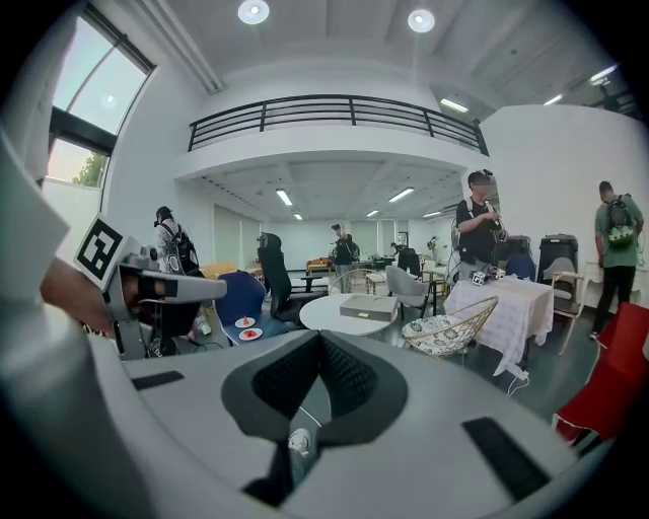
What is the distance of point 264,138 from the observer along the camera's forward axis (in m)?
1.880

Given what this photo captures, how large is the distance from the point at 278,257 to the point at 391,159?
2.394 meters

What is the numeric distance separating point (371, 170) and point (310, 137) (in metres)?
1.680

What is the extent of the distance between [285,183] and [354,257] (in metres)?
2.486

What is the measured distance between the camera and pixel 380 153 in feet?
6.488

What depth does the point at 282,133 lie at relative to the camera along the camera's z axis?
187.4 centimetres

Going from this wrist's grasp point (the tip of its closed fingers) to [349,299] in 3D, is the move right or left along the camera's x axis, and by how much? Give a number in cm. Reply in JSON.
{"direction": "right", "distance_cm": 14.7}

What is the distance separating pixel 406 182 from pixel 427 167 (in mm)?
901

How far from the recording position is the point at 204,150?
6.127 ft

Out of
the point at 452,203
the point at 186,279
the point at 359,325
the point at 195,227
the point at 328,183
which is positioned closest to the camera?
the point at 186,279

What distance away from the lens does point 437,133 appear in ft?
6.751

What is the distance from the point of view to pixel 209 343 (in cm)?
138.6

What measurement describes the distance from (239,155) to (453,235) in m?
2.977

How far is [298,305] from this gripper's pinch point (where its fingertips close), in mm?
1113

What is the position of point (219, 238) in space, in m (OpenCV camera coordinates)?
(-2.708, -0.441, 3.585)

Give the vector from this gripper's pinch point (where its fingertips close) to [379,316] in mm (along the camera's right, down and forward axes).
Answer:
(245, 203, 486)

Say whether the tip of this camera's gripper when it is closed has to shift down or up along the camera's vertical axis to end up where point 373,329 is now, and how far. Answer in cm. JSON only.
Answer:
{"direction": "down", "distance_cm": 23.5}

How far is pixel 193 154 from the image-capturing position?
73.55 inches

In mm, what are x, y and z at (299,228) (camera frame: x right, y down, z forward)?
(-865, -1018, 5699)

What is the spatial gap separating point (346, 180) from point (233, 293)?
352.3 centimetres

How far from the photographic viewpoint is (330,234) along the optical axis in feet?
18.822

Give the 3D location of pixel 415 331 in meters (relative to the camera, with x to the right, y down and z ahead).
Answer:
(0.549, 0.454, 0.772)

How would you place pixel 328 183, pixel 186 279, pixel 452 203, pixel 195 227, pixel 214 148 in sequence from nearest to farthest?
pixel 186 279 < pixel 214 148 < pixel 195 227 < pixel 328 183 < pixel 452 203

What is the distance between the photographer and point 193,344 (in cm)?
134.2

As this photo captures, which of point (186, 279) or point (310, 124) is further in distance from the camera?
point (310, 124)

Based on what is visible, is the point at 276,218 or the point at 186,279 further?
the point at 276,218
